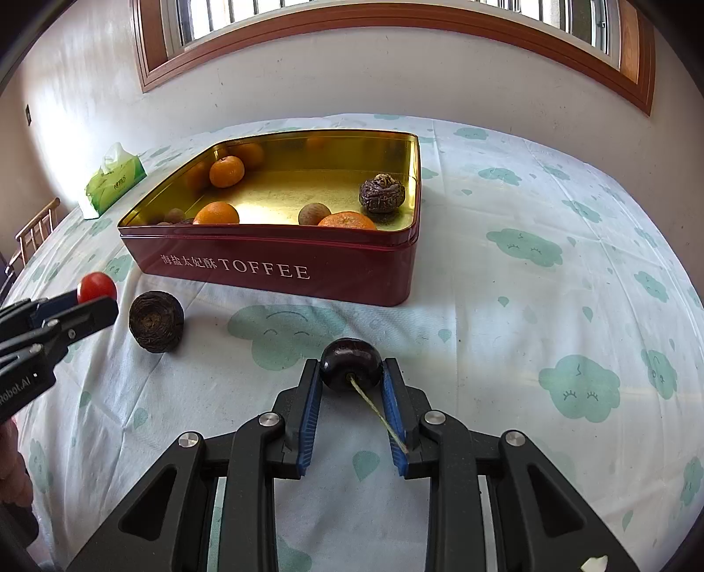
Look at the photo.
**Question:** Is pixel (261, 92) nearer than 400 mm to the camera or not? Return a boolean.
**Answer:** False

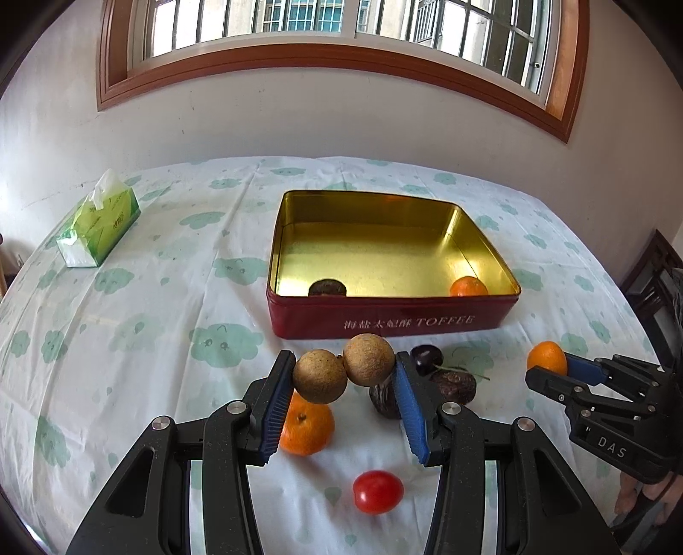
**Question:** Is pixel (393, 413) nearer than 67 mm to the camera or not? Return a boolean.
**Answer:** False

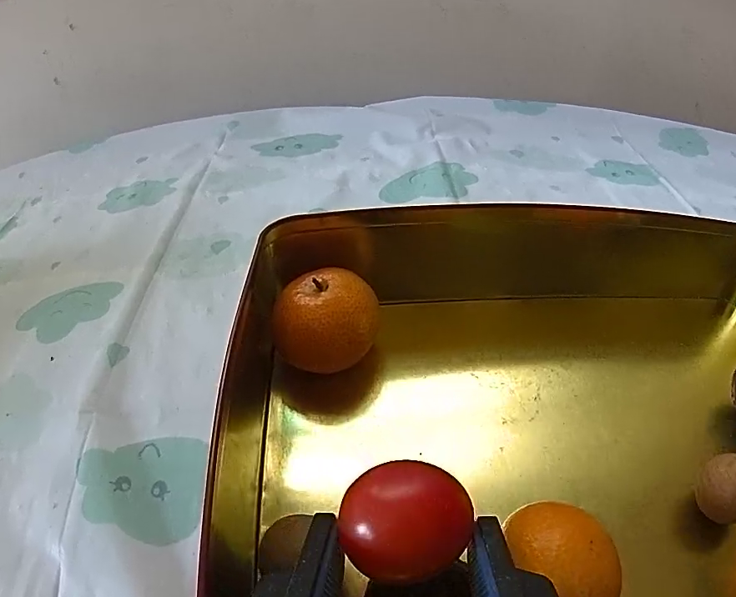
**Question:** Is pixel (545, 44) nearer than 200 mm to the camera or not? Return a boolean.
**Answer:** False

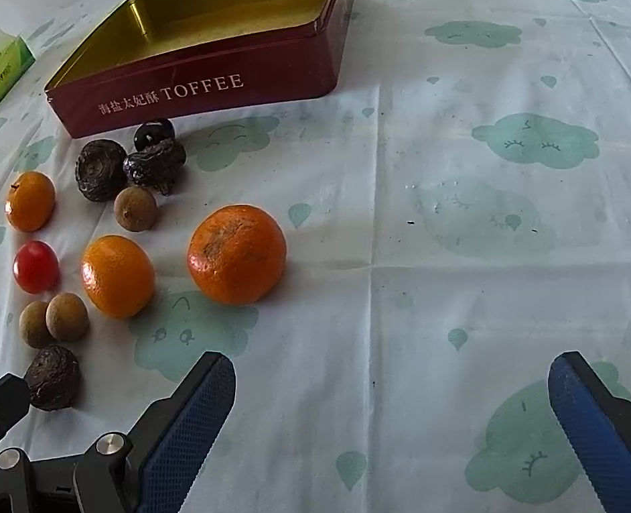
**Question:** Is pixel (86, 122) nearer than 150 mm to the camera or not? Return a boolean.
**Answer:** False

